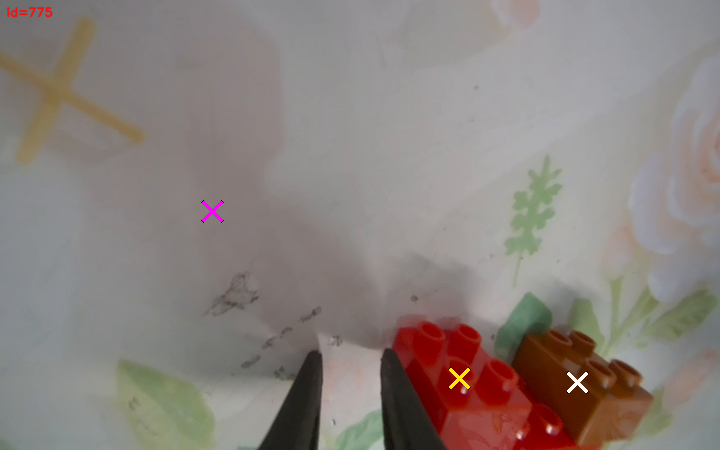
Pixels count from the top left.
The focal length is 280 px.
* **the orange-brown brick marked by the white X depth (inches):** 4
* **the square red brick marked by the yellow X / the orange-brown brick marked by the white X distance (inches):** 2
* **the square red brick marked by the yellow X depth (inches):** 3
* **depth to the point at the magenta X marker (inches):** 3
